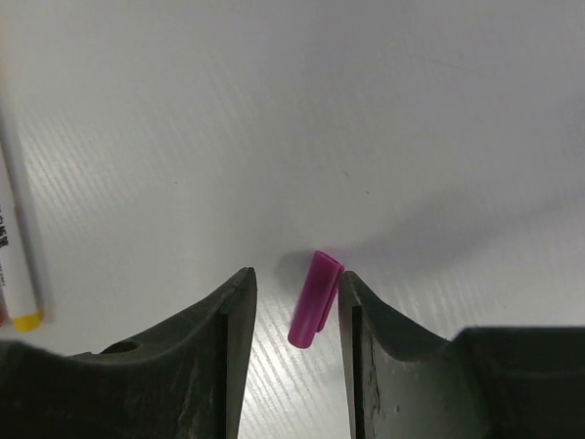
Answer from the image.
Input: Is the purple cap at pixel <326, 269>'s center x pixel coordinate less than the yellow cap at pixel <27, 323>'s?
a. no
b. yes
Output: a
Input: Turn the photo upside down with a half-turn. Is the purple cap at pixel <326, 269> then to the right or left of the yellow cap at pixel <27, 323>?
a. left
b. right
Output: a
